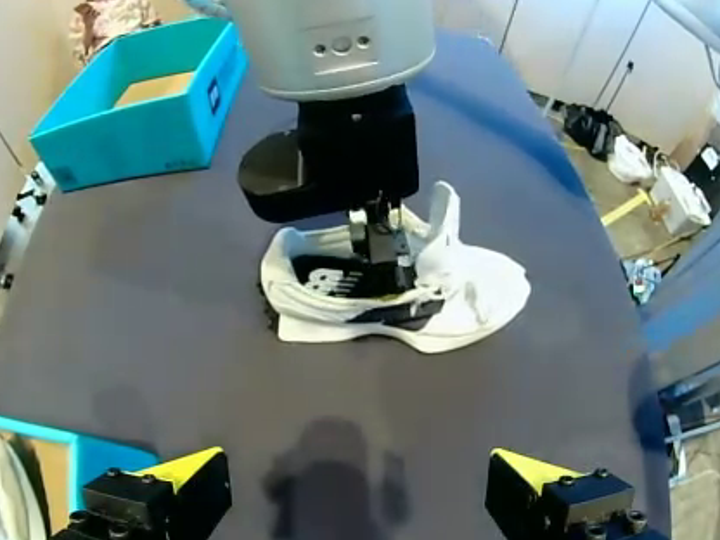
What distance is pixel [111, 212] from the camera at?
466 mm
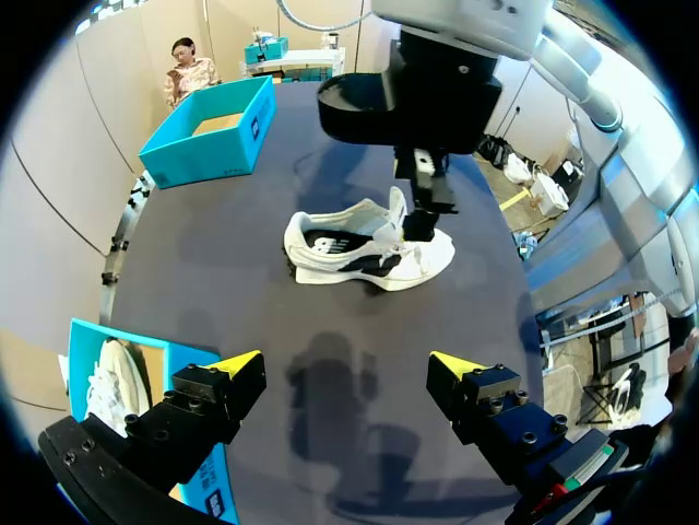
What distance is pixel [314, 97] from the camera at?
691 mm
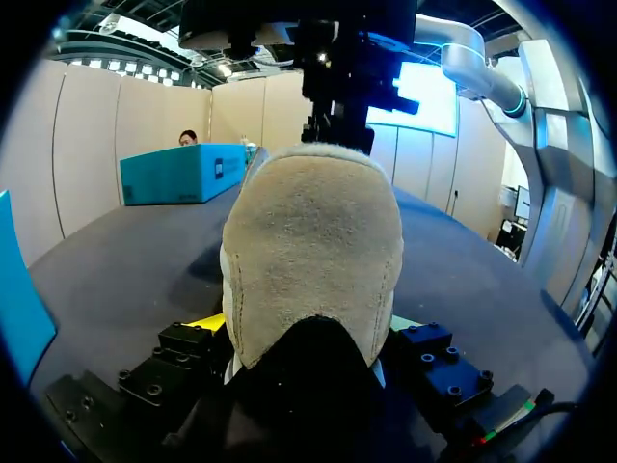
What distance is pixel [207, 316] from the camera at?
140 mm
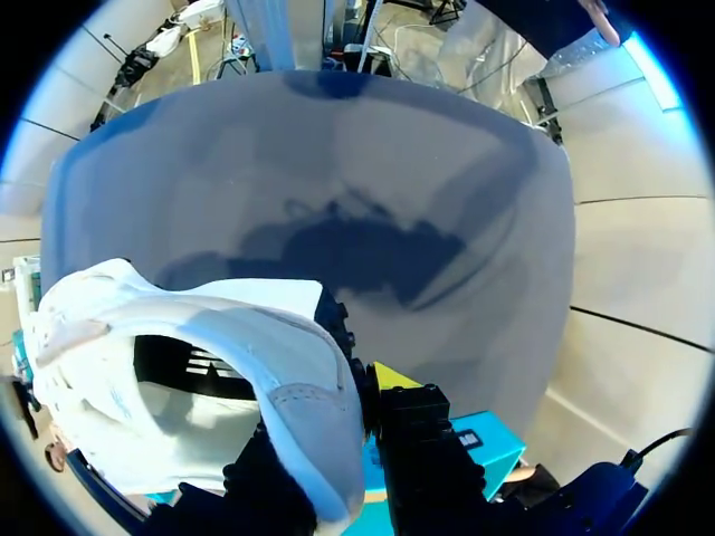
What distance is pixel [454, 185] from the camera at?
344 mm
